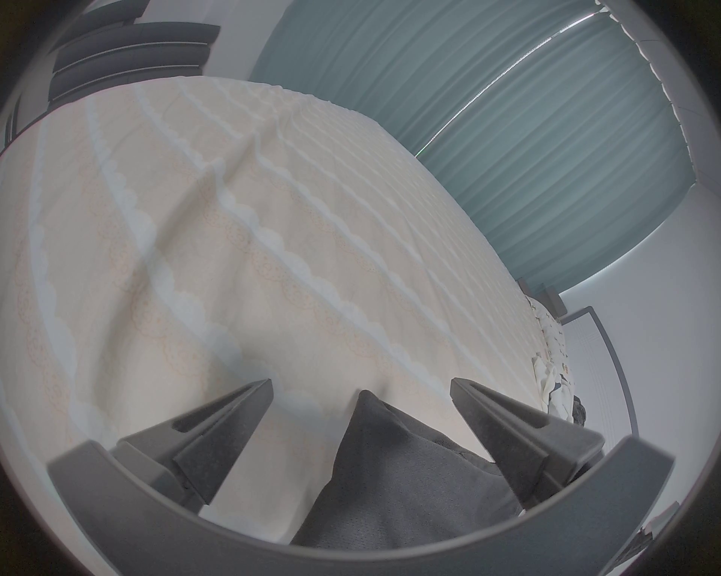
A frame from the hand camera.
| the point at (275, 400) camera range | 0.090 m. |
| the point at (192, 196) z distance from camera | 0.098 m. |
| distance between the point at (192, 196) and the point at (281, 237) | 0.071 m. |
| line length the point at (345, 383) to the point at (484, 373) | 0.237 m. |
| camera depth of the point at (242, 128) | 0.171 m. |
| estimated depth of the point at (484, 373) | 0.241 m. |
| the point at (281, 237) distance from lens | 0.143 m. |
